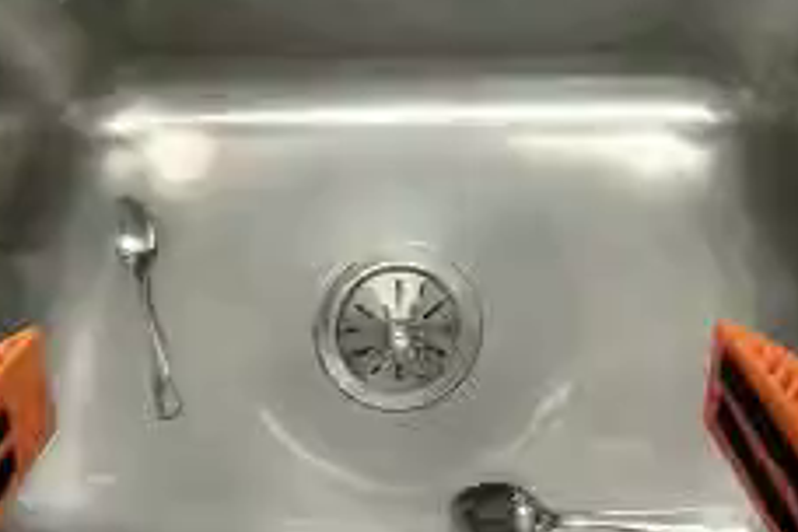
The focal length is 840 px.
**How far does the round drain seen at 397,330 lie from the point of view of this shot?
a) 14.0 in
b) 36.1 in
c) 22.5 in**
c) 22.5 in

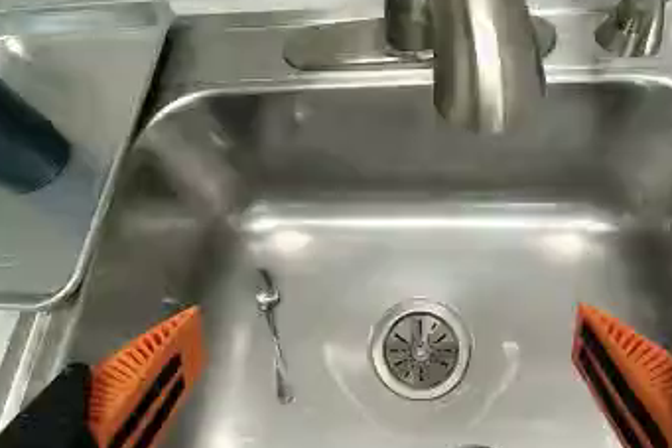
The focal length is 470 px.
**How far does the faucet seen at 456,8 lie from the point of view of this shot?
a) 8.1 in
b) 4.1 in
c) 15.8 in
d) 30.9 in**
a) 8.1 in

